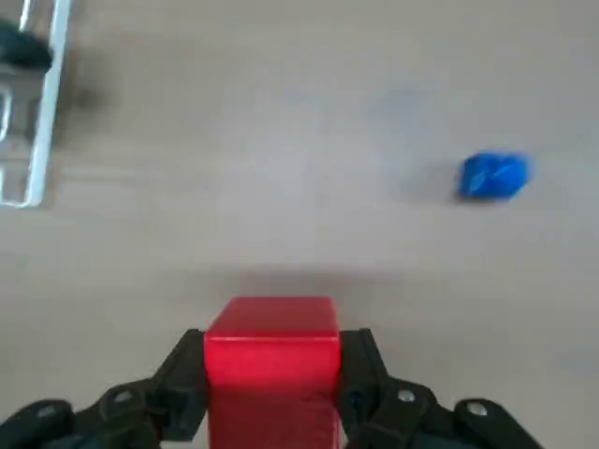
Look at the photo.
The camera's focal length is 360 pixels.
What's the camera depth reading for point (x=334, y=262)?
A. 7 in
B. 12 in
B
Out of point (x=206, y=113) and point (x=228, y=417), which one is the farther away?
A. point (x=228, y=417)
B. point (x=206, y=113)
B
Estimate the real-world distance between point (x=206, y=113) and point (x=228, y=417).
A. 10 in
B. 5 in
A
What's the depth of point (x=168, y=208) in this frame?
A. 12 in
B. 4 in
C. 21 in
D. 7 in
A
